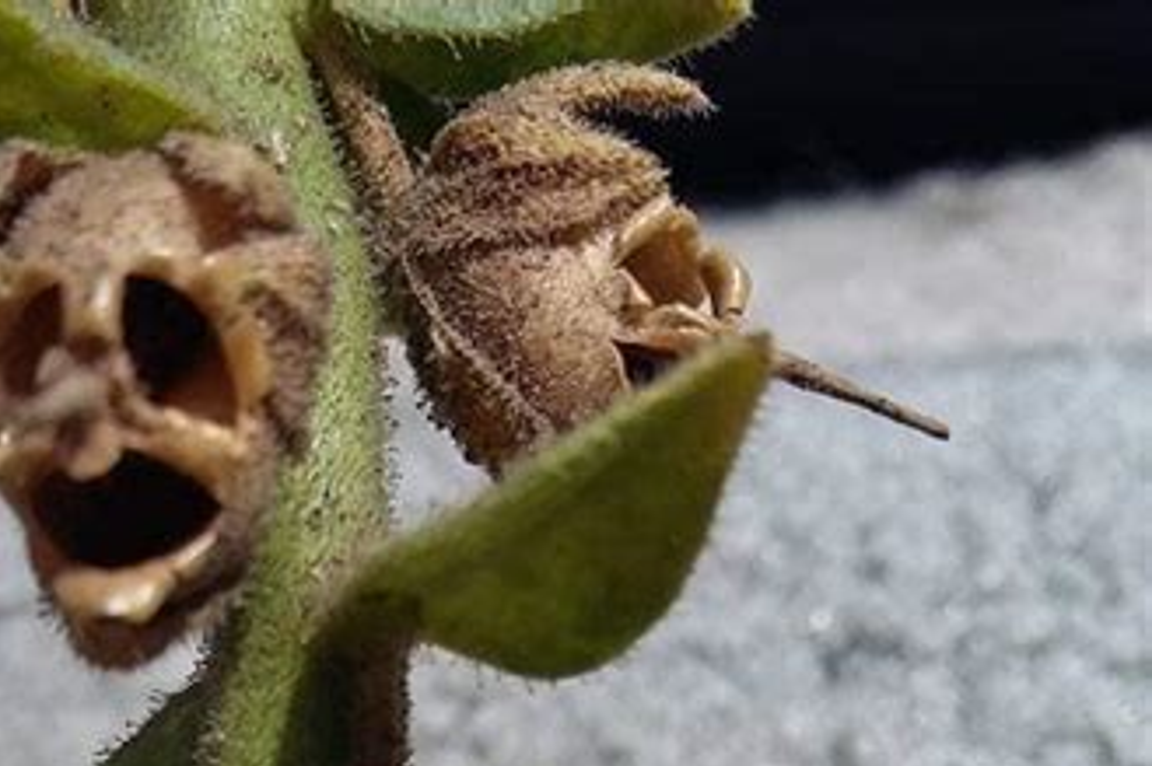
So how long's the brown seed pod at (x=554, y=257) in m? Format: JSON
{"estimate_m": 0.018}
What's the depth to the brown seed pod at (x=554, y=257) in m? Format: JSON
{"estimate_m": 0.126}
